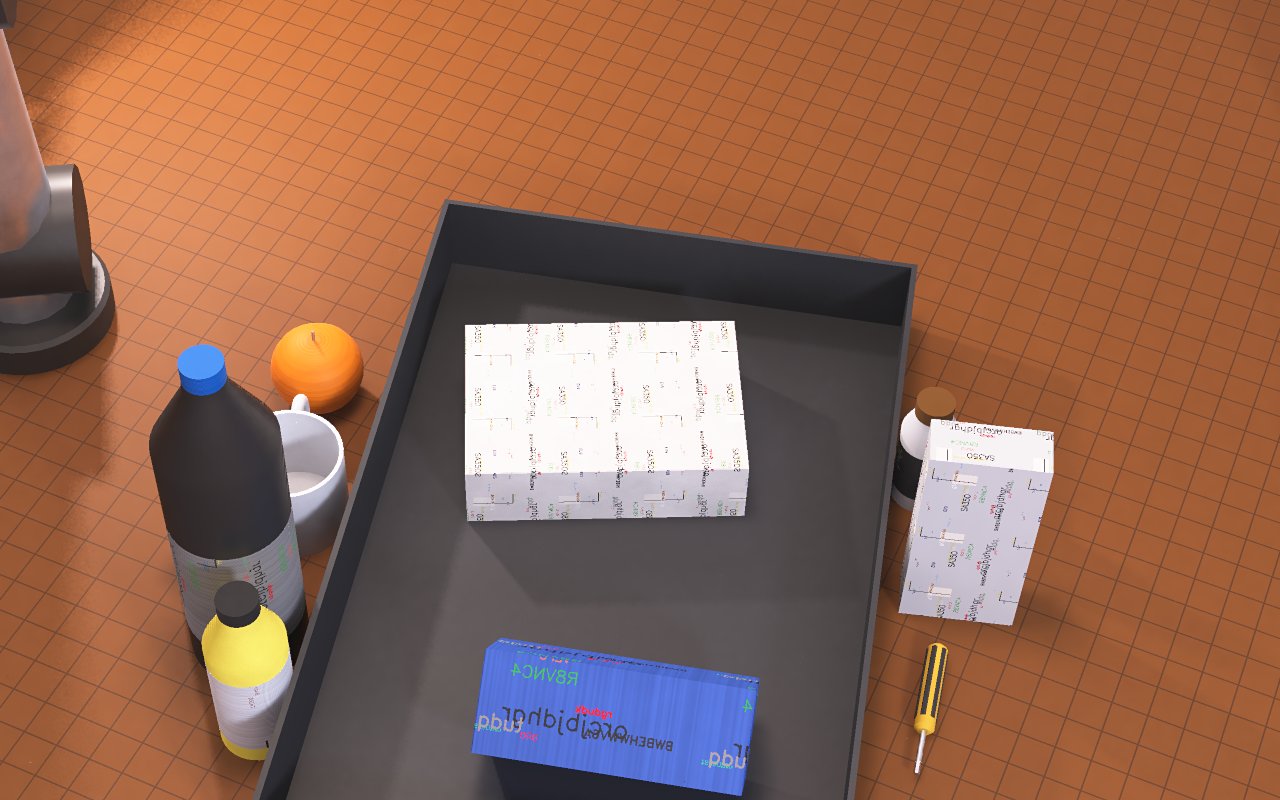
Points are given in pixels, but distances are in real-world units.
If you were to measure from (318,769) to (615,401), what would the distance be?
37.1cm

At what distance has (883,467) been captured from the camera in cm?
179.0

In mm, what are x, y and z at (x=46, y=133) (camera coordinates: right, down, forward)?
(-539, -242, 2019)

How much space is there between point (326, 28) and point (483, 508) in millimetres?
616

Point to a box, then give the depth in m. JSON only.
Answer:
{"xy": [615, 715], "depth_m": 1.539}

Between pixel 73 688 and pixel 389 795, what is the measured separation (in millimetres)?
254

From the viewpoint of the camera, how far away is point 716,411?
1744 millimetres

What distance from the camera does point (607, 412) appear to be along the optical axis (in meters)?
1.740

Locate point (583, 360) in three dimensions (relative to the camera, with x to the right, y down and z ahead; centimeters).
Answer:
(-4.5, -3.2, 177.4)

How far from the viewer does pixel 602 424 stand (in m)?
1.732

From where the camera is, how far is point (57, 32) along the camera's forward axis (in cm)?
210.9

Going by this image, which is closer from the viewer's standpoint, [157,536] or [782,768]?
[782,768]

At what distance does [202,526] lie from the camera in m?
1.497

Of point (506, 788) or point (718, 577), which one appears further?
point (718, 577)

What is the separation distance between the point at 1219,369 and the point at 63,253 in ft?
3.136

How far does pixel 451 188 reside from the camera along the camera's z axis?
1987 millimetres

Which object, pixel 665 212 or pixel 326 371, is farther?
pixel 665 212

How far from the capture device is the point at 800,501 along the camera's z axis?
5.791 ft
